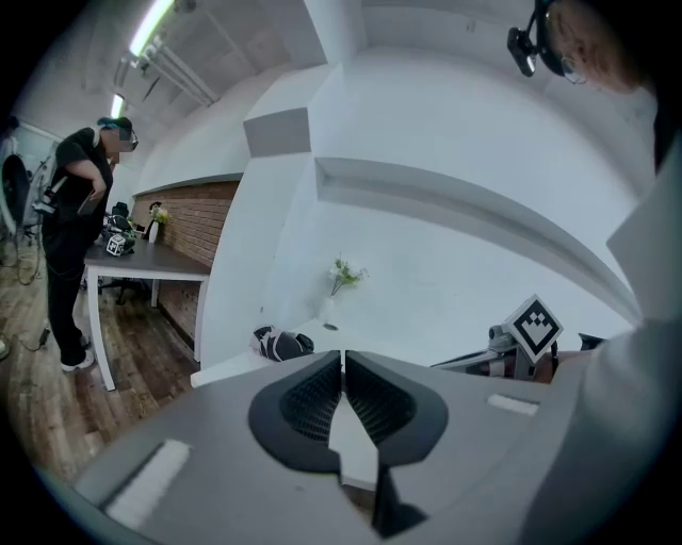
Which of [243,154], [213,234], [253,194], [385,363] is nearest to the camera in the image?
[385,363]

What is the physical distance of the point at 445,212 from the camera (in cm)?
64.9

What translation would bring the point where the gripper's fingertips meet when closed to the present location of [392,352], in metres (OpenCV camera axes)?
(0.217, 0.300, 0.526)

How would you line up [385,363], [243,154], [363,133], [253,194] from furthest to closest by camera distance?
[243,154] > [253,194] > [363,133] > [385,363]

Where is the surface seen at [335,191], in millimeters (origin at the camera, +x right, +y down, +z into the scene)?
(-29, -421, 785)

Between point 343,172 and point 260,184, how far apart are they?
1.375 ft

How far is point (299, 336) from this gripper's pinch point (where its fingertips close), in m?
0.281

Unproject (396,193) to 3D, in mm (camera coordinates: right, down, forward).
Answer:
(272, -381, 709)

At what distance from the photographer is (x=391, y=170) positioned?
2.022ft

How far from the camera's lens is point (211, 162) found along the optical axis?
948 mm

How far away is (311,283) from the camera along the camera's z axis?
2.533ft

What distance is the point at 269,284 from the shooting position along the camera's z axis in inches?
24.76

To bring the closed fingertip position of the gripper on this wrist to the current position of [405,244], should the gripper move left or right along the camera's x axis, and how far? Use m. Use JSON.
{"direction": "right", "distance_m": 0.281}

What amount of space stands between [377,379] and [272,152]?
0.987 meters

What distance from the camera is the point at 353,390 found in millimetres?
93

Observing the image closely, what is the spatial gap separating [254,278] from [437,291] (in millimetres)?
793

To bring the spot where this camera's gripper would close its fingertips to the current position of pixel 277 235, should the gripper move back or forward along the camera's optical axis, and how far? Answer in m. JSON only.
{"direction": "forward", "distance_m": 0.517}

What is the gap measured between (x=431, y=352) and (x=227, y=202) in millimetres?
1601

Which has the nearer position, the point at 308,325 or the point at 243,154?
the point at 308,325

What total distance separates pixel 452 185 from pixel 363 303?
65.3 centimetres

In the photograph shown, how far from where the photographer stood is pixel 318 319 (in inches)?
27.15

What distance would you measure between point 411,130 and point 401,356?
1.024 metres

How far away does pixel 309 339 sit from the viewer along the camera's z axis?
14.45 inches

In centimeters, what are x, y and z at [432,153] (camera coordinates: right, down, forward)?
(38.4, -49.7, 53.2)

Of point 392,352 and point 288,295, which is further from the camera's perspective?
point 288,295

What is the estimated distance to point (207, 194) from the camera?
1.116 m
